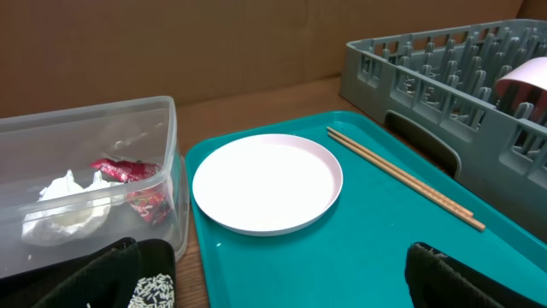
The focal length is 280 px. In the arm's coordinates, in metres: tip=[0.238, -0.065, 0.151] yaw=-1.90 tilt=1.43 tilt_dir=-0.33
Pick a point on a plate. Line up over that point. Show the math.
Plate: at (267, 185)
Where the gripper would land: below the picture
Offset right in the picture ≈ -0.014 m
Offset up in the picture ≈ 0.215 m
Picture right, in the arm's axes = (cos(yaw), sin(yaw)) = (cos(-1.90), sin(-1.90)) = (-0.323, -0.946)
Picture up, in the arm's axes = (-sin(yaw), cos(yaw)) = (0.946, -0.323)
Move = offset right × picture right + offset up × picture up = -0.014 × (-0.323, -0.946) + 0.215 × (0.946, -0.323) = (0.208, -0.056) m
Goal = tip + move = (0.238, -0.065) + (0.208, -0.056) = (0.446, -0.121) m
Length of the move = √(0.208² + (-0.056)²) = 0.215 m
Already lined up (within 0.02 m)? 0.215 ≥ 0.02, so no
